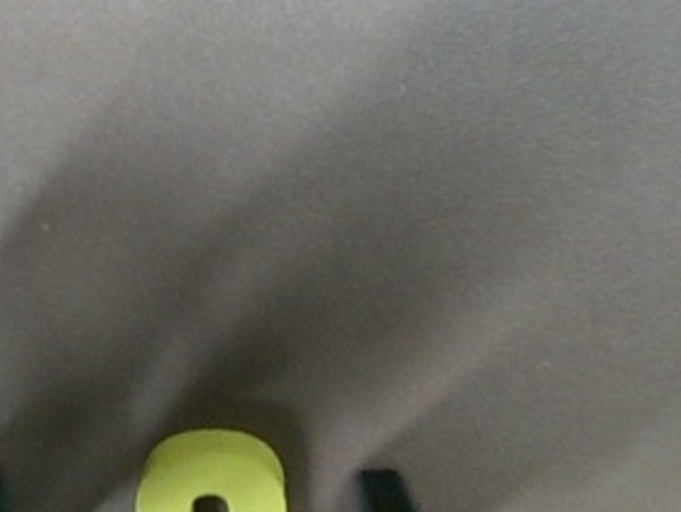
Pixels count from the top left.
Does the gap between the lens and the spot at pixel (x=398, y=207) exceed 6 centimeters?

yep

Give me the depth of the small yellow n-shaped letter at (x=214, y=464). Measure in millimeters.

144

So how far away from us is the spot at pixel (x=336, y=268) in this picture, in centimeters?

14.6

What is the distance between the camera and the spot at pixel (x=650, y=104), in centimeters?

14.3

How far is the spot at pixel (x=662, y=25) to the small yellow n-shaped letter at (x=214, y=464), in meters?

0.092

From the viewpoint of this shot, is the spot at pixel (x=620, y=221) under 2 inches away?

nope

